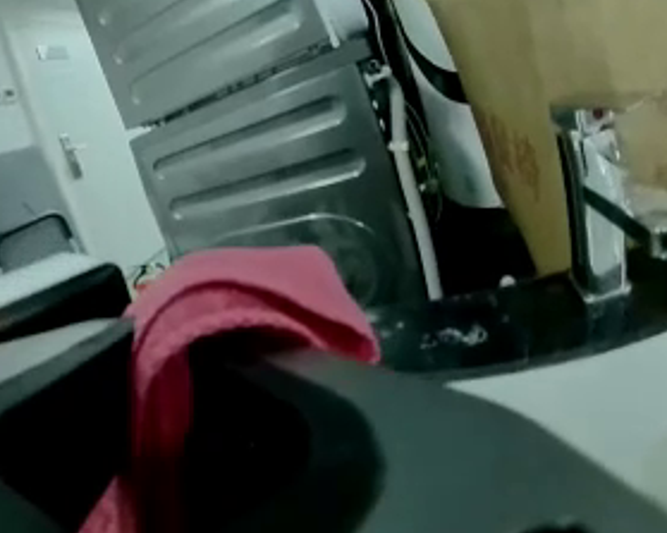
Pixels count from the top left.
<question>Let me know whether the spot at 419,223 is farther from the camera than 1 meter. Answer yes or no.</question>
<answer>No.</answer>
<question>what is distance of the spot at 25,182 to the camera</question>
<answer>1.377 meters.</answer>
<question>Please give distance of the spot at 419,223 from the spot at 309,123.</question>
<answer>0.255 meters.</answer>
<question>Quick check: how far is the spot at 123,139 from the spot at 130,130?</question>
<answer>2.114 meters.</answer>
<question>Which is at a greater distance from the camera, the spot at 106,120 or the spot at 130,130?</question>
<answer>The spot at 106,120.</answer>
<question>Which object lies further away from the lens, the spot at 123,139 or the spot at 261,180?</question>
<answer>The spot at 123,139.</answer>
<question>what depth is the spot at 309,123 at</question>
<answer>0.590 meters.</answer>
